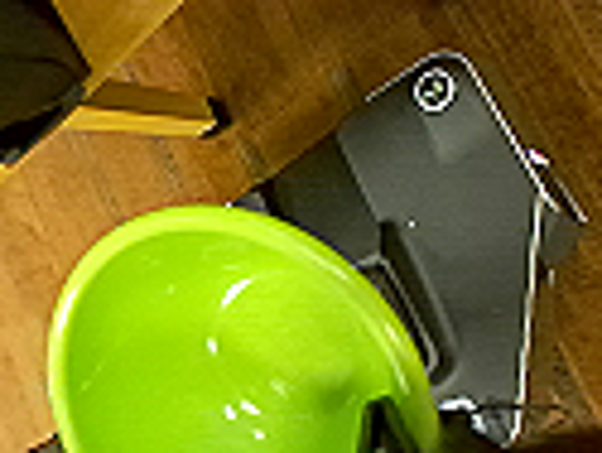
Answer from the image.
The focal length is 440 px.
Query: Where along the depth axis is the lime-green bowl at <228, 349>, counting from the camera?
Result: approx. 6.9 inches
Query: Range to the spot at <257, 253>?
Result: approx. 6.1 inches
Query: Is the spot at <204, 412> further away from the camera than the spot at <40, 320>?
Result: no
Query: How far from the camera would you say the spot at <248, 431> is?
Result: approx. 6.7 inches
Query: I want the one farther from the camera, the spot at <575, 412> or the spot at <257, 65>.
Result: the spot at <257, 65>
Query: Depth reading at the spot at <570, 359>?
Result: approx. 31.2 inches
